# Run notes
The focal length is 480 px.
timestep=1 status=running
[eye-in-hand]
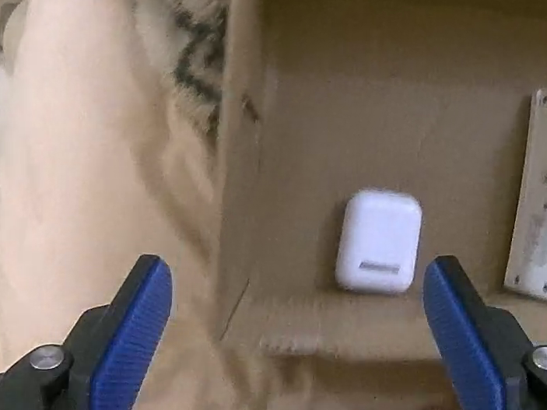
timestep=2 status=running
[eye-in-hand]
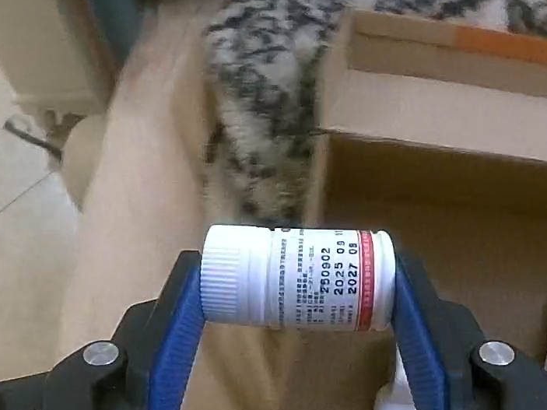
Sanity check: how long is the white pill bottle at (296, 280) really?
About 4.6 cm.

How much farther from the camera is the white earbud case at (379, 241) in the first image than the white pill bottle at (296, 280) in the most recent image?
14.3 cm.

